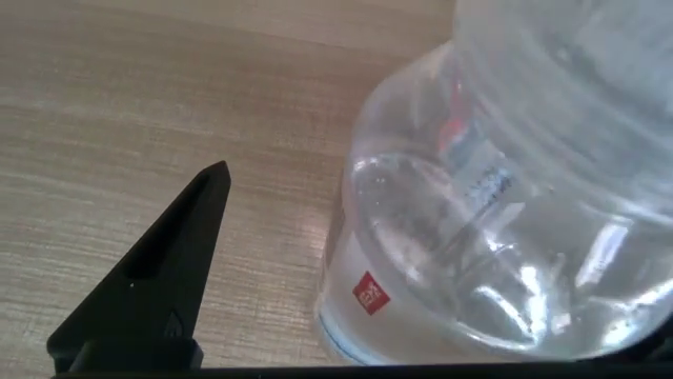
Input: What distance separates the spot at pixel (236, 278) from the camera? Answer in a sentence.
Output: The spot at pixel (236, 278) lies at roughly 7.7in from the camera.
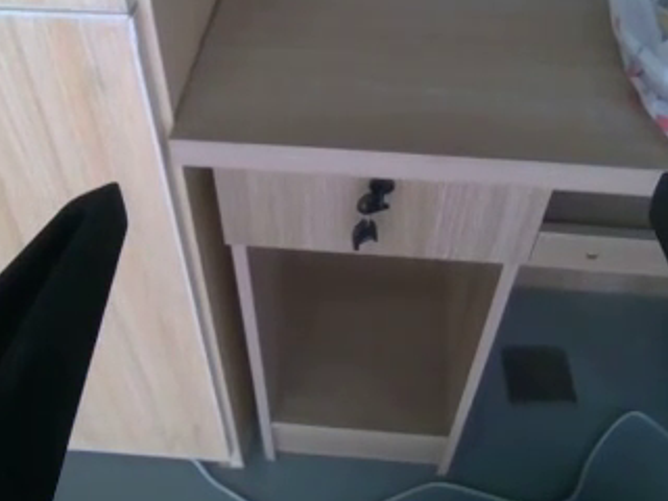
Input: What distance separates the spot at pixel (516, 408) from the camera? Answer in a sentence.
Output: The spot at pixel (516, 408) lies at roughly 44.6in from the camera.
